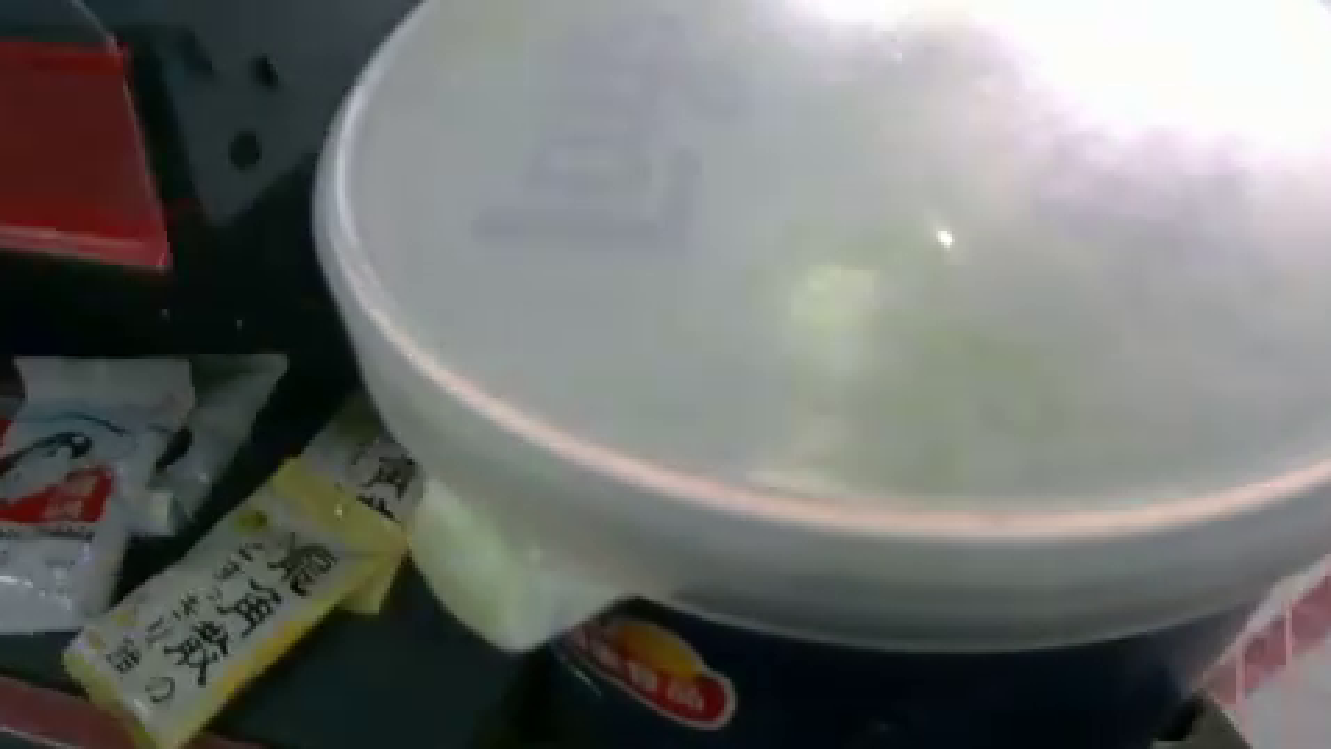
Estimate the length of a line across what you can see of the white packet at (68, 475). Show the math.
Physical size: about 21.1 cm
Edge pixels: (9, 634), (112, 360)
Size in the image = sqrt((112 - 9)^2 + (634 - 360)^2) = 293 px
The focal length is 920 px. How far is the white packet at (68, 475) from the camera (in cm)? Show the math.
Distance from the camera = focal length * physical size / size in the image = 920 * 21.1 / 293 = 66.3 cm
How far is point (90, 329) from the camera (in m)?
0.796
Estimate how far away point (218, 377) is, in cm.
72.6
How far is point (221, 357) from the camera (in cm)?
74.6
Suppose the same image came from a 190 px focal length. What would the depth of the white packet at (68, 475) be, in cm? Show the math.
Distance from the camera = focal length * physical size / size in the image = 190 * 21.1 / 293 = 13.7 cm
